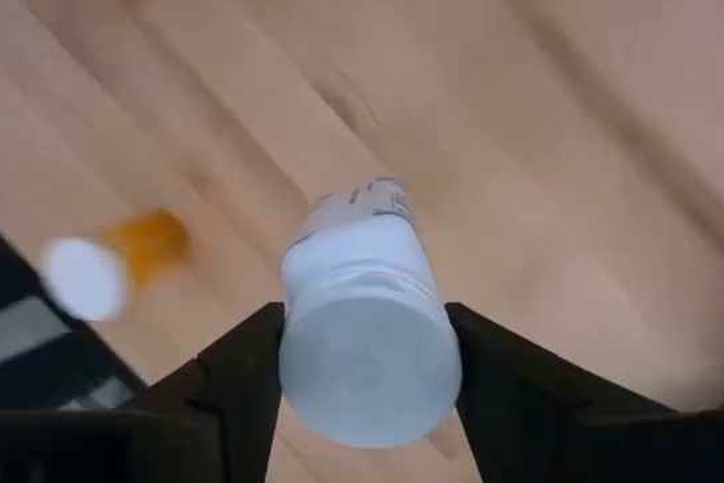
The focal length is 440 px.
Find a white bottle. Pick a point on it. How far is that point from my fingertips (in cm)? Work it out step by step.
Where the fingertips would meet: pixel (368, 317), depth ≈ 10.9 cm
White bottle: pixel (370, 357), depth ≈ 8.6 cm
Ahead = object depth − fingertip depth = 8.6 − 10.9 = -2.3 cm
Right of the fingertips ≈ -0.2 cm
Down from the fingertips ≈ 0.4 cm
Distance = √(ahead² + right² + down²) = √((-2.3)² + (-0.2)² + 0.4²) = 2.3 cm
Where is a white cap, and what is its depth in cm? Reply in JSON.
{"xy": [86, 282], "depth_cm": 21.7}
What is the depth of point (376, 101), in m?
0.215
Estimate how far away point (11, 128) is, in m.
0.285
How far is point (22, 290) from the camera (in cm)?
33.2
